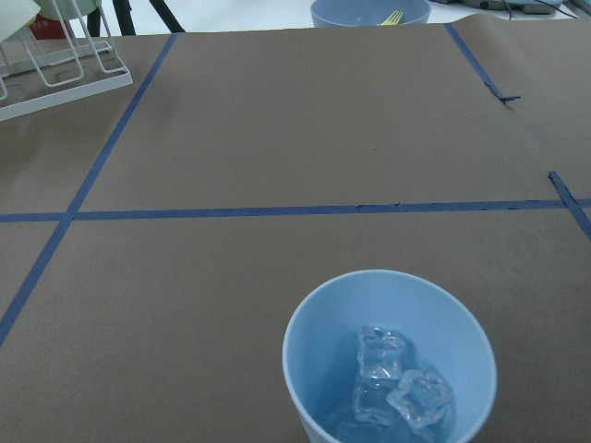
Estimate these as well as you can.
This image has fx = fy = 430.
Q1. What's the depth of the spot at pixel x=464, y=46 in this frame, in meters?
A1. Roughly 0.560 meters.

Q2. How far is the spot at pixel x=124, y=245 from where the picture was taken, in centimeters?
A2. 32.5 centimeters or so.

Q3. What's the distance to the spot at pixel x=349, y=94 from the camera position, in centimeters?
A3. Looks like 48.1 centimeters.

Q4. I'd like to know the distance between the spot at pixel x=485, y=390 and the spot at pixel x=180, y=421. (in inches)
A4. roughly 6.1 inches

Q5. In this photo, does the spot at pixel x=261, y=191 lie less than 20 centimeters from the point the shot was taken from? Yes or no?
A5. no

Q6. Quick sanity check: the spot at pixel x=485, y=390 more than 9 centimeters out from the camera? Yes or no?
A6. yes

